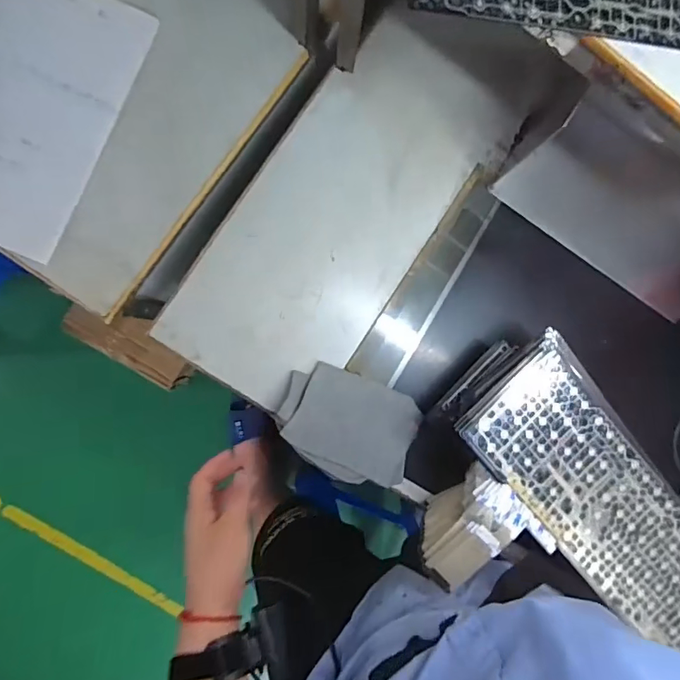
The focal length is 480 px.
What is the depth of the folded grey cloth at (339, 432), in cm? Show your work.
Opposite edges: (280, 403), (408, 452)
True size ~ 15.4 cm
Apparent size = sqrt((408 - 280)**2 + (452 - 403)**2) = 137 px
Distance = focal length * true size / apparent size = 480 * 15.4 / 137 = 54.0 cm
